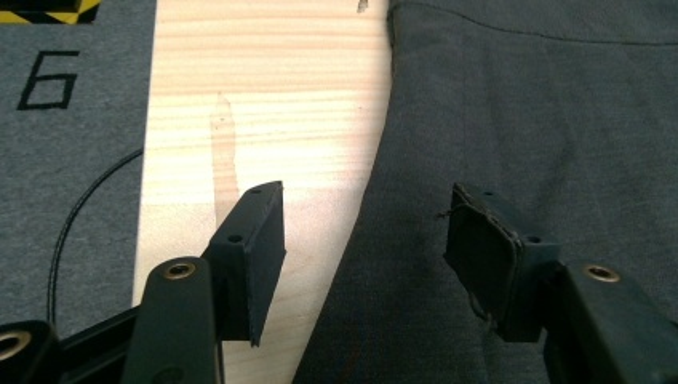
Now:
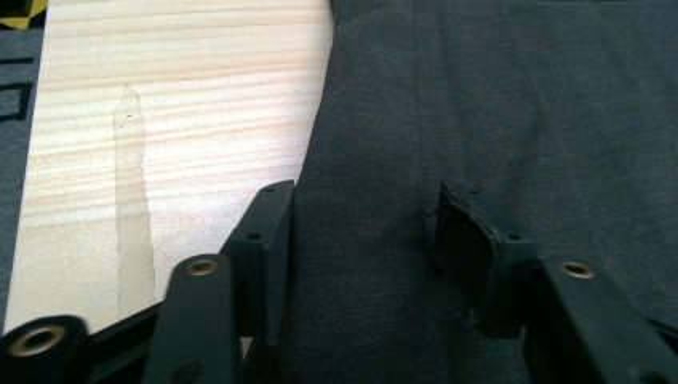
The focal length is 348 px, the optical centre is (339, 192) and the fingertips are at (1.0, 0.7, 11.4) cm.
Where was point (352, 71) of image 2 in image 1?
[413, 97]
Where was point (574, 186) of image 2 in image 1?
[596, 207]
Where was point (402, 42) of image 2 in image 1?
[453, 74]
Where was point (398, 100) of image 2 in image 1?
[450, 123]
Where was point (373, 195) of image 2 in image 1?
[427, 200]
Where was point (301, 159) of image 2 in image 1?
[365, 166]
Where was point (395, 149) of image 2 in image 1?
[445, 164]
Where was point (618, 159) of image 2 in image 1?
[636, 186]
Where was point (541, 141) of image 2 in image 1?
[569, 166]
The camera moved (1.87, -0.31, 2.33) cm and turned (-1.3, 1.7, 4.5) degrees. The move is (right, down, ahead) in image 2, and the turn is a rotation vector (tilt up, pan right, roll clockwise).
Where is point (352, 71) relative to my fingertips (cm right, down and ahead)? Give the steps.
In image 1: (413, 97)
Lens distortion: small
Without the rotation = (413, 97) rotated by (1.3, -1.7, -4.5) degrees = (395, 84)
Parallax in x = 395 − 352 = 43 px
Pixels from centre = 395 − 339 = 56 px
Depth = (focal length × move right − pixels from centre × move ahead) / parallax = (348 × 1.87 − 56 × 2.33) / 43 = (650.76 − 130.48) / 43 = 520.28 / 43 = 12.1 cm
Right of the camera = (x − centre x) × depth / focal length = (352 − 339) × 12.1 / 348 = 0.5 cm
Down from the camera = (y − centre y) × depth / focal length = (71 − 192) × 12.1 / 348 = -4.2 cm
Offset = (right, down, depth) − fingertips = (0.5, -4.2, 12.1) − (1.0, 0.7, 11.4) = (-0.5, -4.9, 0.7) cm
Between the fingers? no
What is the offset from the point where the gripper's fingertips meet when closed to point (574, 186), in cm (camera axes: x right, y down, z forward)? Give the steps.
In image 1: (596, 207)
Lens distortion: small
Without the rotation = (596, 207) rotated by (1.3, -1.7, -4.5) degrees = (580, 179)
Parallax in y = 179 − 186 = -7 px, too small to triangulate
Depth ≈ 13.0 cm
Right of the camera = (x − centre x) × depth / focal length = (574 − 339) × 13.0 / 348 = 8.8 cm
Down from the camera = (y − centre y) × depth / focal length = (186 − 192) × 13.0 / 348 = -0.2 cm
Offset = (right, down, depth) − fingertips = (8.8, -0.2, 13.0) − (1.0, 0.7, 11.4) = (7.8, -0.9, 1.6) cm
Between the fingers? no
